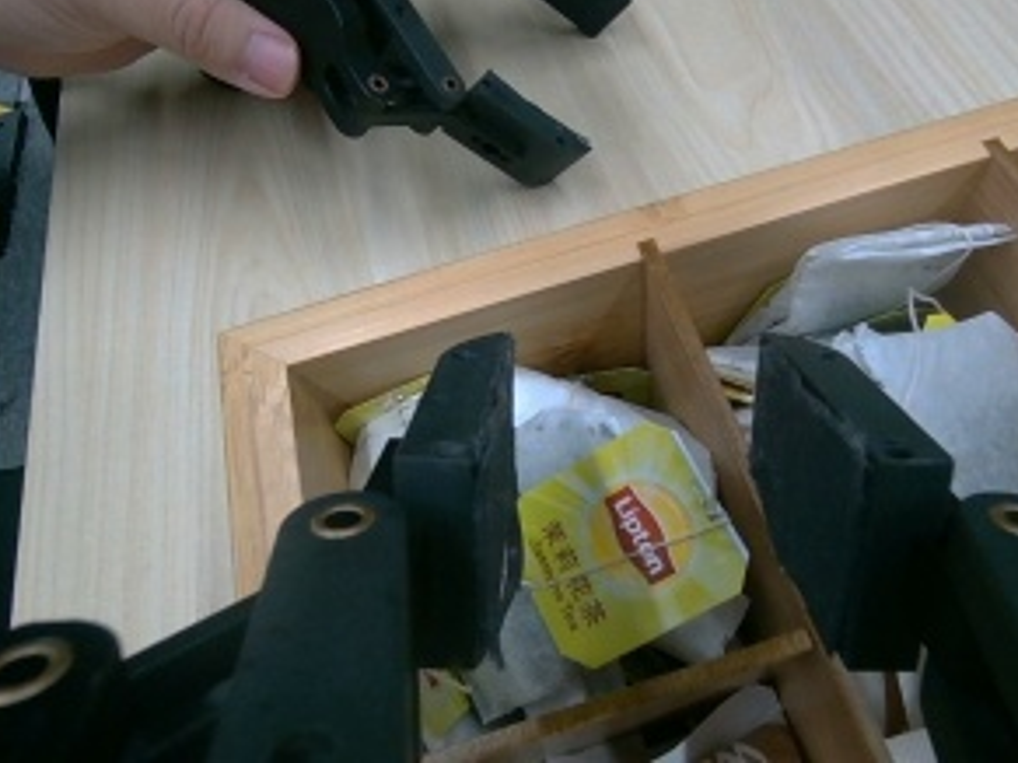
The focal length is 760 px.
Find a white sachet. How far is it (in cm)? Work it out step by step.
Pixel: (855, 278)
Opposite edges: (747, 320), (984, 225)
Apparent size = √((984 - 747)² + (320 - 225)²) = 255 px
True size ≈ 4.7 cm
Depth = focal length × true size / apparent size = 760 × 4.7 / 255 = 14.0 cm
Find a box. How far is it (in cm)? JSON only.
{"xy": [613, 295], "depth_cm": 14.4}
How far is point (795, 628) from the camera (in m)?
0.11
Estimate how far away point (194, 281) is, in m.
0.24
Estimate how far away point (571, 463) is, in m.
0.13
